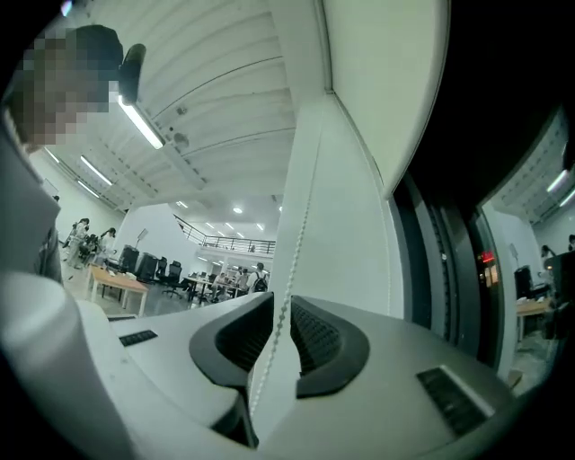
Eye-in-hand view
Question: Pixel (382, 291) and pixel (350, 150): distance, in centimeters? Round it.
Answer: 36 centimeters

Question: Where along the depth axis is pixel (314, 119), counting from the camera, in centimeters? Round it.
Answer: 46 centimeters

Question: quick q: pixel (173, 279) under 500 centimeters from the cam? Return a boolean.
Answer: true

